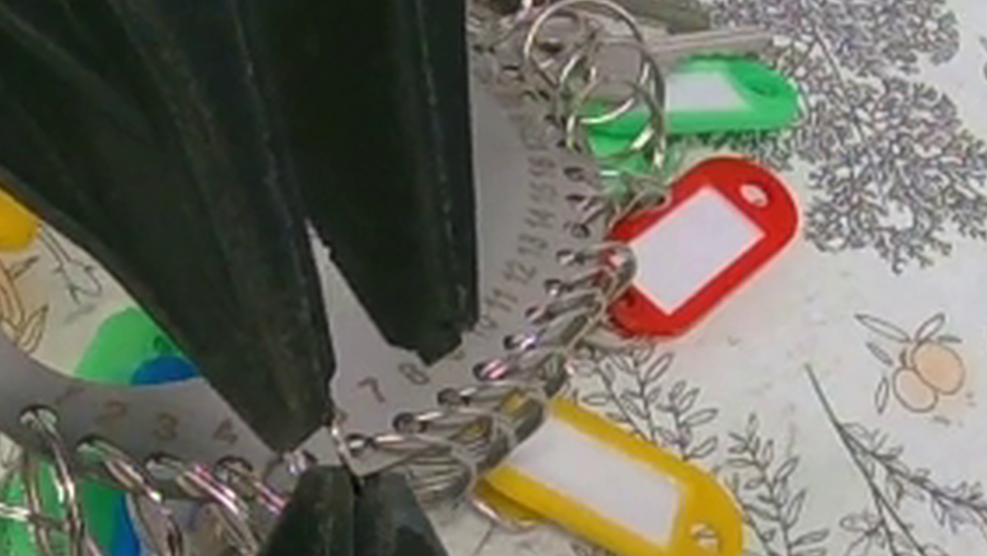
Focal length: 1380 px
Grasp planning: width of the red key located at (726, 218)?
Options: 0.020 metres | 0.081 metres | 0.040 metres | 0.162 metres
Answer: 0.020 metres
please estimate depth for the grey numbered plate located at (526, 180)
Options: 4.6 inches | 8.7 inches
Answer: 8.7 inches
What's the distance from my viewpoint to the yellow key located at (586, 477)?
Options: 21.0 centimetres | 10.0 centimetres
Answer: 21.0 centimetres
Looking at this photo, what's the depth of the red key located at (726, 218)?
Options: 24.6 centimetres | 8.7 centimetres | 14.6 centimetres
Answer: 24.6 centimetres
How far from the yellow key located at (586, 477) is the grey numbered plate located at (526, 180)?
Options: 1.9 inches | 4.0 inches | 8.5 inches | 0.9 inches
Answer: 1.9 inches
